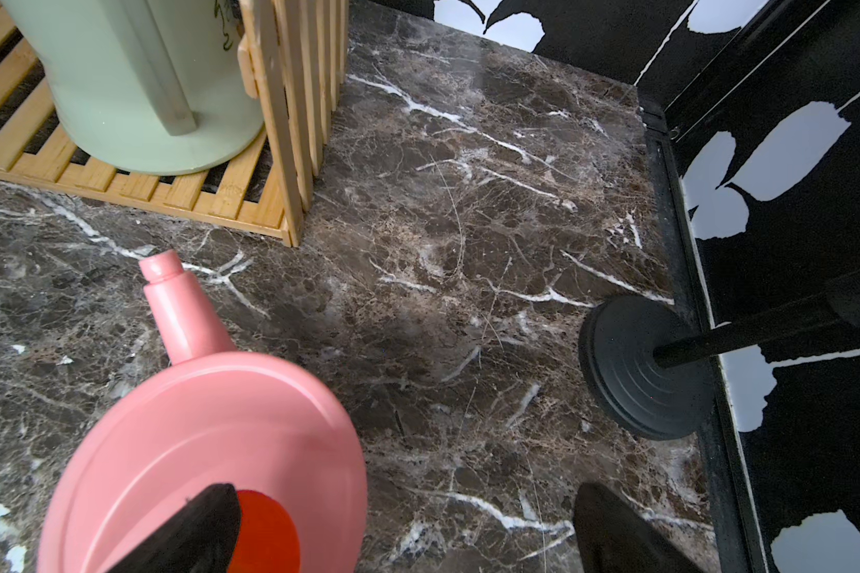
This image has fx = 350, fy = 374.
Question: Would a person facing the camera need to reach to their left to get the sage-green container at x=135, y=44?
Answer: no

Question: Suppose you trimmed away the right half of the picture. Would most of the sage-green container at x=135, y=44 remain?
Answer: yes

